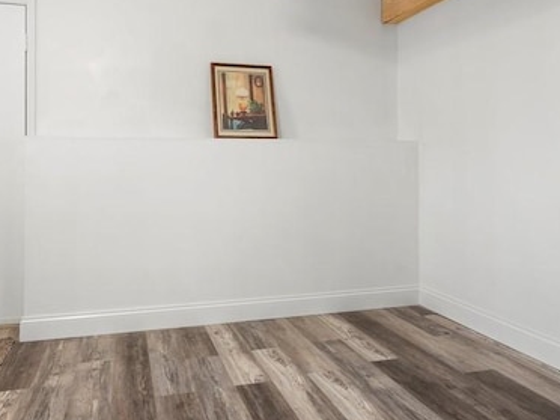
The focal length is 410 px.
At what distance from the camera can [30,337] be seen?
90.8 inches

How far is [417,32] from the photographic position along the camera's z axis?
3.12 meters

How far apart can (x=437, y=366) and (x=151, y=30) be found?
8.51ft

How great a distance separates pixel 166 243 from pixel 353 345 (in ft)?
4.08

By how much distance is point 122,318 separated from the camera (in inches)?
98.3

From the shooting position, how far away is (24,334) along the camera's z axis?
7.52 ft

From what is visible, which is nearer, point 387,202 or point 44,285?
point 44,285

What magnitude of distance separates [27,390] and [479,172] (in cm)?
272

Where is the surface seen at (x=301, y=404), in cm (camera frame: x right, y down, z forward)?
(7, 81, 189)

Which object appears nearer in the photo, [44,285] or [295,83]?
[44,285]

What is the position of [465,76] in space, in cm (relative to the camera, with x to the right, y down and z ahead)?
(115, -86, 274)

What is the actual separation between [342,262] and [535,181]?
1228mm

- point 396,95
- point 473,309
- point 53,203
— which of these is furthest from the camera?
point 396,95

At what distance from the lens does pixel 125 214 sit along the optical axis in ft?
8.07

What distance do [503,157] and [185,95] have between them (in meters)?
1.98

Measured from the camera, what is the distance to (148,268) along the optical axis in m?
2.54

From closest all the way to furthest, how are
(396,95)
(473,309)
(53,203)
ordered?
(53,203), (473,309), (396,95)

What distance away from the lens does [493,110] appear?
8.48 feet

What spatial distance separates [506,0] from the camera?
8.03 ft

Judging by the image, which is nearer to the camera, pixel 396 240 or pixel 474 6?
pixel 474 6

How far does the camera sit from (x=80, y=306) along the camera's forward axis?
7.91 feet

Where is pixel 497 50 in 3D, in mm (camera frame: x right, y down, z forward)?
(1238, -940, 2521)

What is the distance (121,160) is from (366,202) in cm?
172
